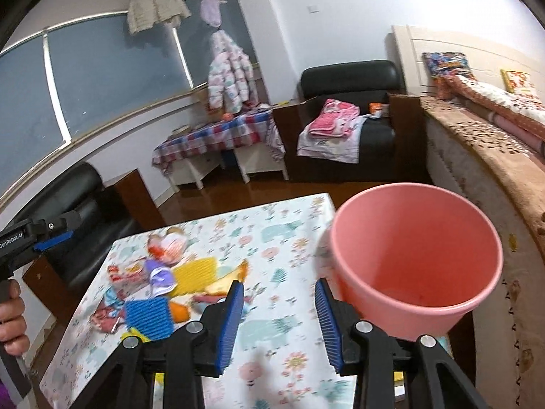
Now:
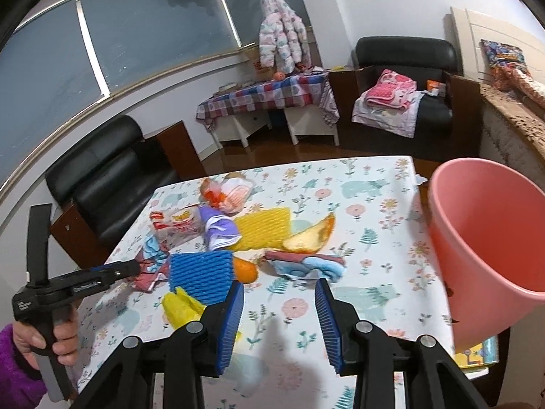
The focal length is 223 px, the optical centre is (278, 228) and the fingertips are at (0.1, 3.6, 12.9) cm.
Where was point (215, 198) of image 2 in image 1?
[157, 252]
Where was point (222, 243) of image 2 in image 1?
[161, 291]
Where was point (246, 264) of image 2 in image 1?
[180, 306]
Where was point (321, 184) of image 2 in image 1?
[245, 232]
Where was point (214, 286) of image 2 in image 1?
[158, 325]
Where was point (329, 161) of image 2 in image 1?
[253, 209]
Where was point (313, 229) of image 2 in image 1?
[232, 274]
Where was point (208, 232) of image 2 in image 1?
[151, 282]
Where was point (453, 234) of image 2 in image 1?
[344, 268]
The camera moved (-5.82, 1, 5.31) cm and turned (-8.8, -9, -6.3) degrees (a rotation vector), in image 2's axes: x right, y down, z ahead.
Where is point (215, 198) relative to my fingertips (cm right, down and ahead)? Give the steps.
In image 1: (157, 252)
Lens distortion: too large to triangulate
Depth by eye ≈ 29.6 cm
Right of the camera ≈ -8.8 cm
Down from the camera ≈ -4.2 cm
From the fingertips = (right, down, depth) - fingertips = (-8.8, -4.2, 29.6) - (0.1, 3.6, 12.9) = (-8.9, -7.8, 16.7) cm
Between the fingers? no
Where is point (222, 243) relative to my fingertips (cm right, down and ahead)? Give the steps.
In image 1: (161, 291)
Lens distortion: too large to triangulate
Depth by eye ≈ 23.8 cm
Right of the camera ≈ -6.2 cm
Down from the camera ≈ 1.6 cm
From the fingertips = (right, down, depth) - fingertips = (-6.2, 1.6, 23.8) - (0.1, 3.6, 12.9) = (-6.3, -2.0, 10.9) cm
Between the fingers? no
